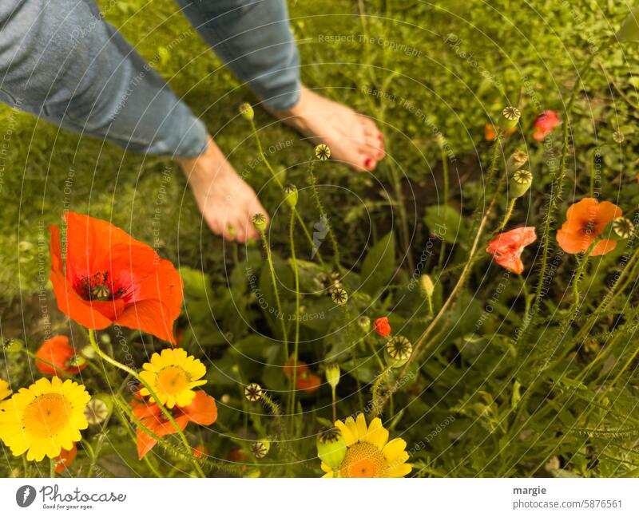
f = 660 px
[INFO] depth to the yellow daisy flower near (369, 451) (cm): 34
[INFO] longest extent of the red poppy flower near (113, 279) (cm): 8
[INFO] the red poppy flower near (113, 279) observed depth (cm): 36
